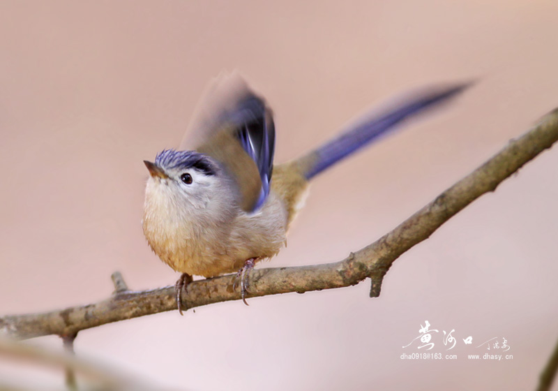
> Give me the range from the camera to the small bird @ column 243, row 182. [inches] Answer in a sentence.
The camera is separated from the small bird @ column 243, row 182 by 12.3 in.
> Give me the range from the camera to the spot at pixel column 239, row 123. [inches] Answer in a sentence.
The camera is separated from the spot at pixel column 239, row 123 by 12.0 in.
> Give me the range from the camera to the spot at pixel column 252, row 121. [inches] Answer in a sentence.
The camera is separated from the spot at pixel column 252, row 121 by 11.8 in.
